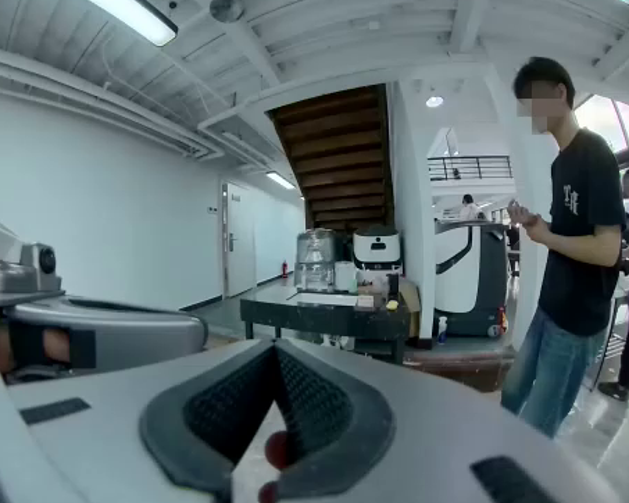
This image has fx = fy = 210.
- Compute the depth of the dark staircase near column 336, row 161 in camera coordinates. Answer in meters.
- I'd say 2.705 meters.
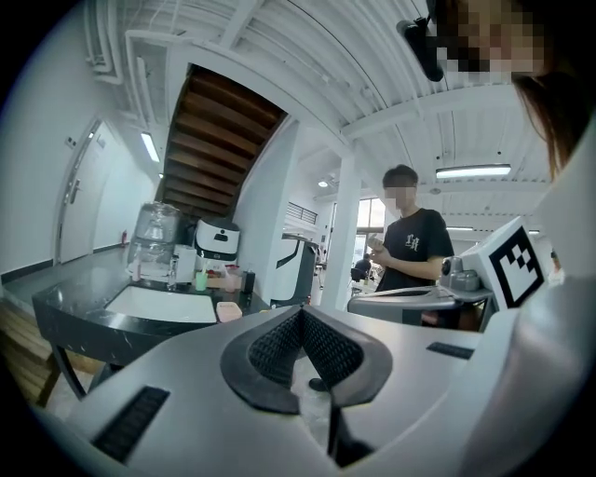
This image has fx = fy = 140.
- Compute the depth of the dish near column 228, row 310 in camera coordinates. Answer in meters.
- I'd say 0.527 meters.
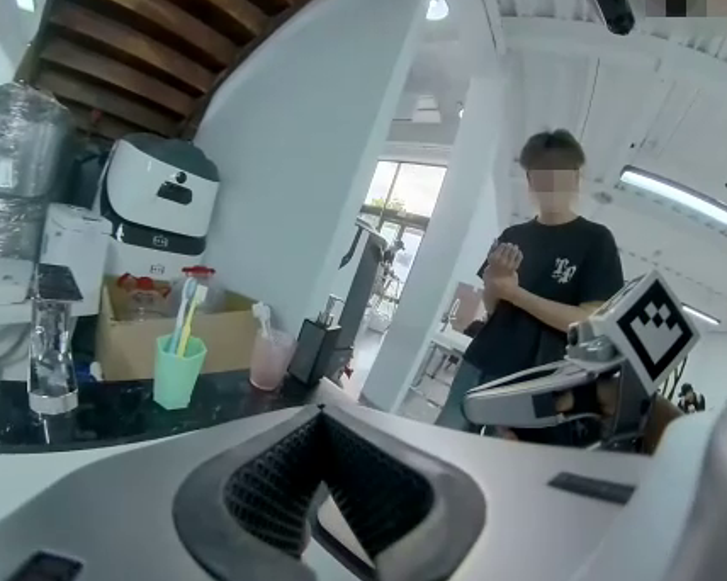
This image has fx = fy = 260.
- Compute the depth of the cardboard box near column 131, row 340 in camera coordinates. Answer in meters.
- I'd say 0.440 meters.
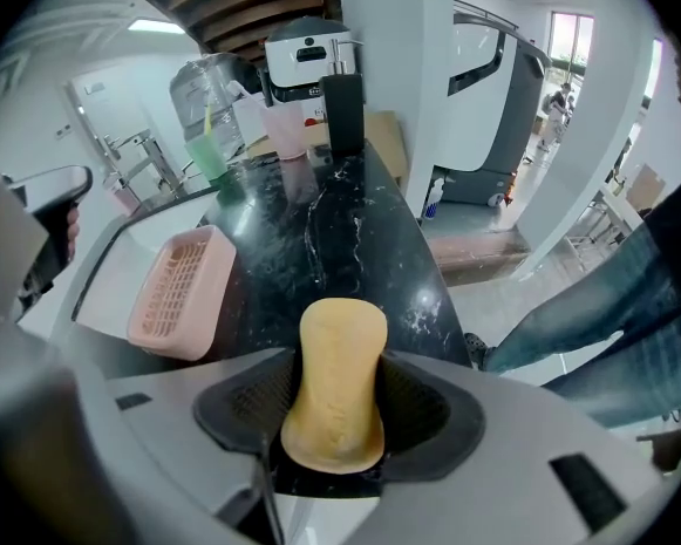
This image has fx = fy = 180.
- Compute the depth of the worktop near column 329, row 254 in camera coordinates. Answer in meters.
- I'd say 0.154 meters.
